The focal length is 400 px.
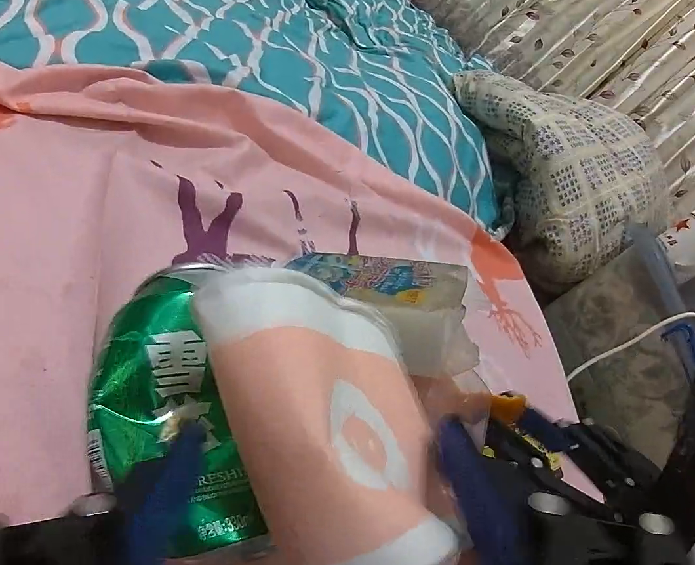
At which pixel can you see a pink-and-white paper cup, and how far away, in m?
(328, 410), 0.095 m

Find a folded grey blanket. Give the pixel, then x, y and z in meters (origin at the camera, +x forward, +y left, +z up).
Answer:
[571, 174], at (0.561, -0.359, 0.181)

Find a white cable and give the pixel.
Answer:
(630, 338)

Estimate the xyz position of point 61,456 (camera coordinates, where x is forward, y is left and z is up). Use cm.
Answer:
(11.6, 11.1, -6.5)

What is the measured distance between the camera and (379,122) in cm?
47.6

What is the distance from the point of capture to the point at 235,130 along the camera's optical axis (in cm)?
29.3

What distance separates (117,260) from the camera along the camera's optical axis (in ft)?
0.60

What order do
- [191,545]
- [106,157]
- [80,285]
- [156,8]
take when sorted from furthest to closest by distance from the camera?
1. [156,8]
2. [106,157]
3. [80,285]
4. [191,545]

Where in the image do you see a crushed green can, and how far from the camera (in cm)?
[158,384], 11.6 cm

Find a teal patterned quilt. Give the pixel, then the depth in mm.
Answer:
(217, 3), 508 mm

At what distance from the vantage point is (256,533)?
100 mm

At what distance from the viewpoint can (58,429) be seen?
12.2 centimetres

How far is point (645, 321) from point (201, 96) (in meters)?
0.65

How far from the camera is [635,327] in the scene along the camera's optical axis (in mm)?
511

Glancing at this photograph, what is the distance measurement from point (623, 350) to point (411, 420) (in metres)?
0.59

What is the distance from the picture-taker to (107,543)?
5.4cm

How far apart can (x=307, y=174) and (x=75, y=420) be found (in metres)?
0.26

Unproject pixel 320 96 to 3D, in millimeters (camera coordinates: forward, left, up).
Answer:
(410, 27, 205)

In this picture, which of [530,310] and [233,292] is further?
[530,310]

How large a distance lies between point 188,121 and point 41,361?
201mm

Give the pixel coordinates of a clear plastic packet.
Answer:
(400, 285)

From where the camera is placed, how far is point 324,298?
0.12 metres

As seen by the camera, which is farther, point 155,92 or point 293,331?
point 155,92
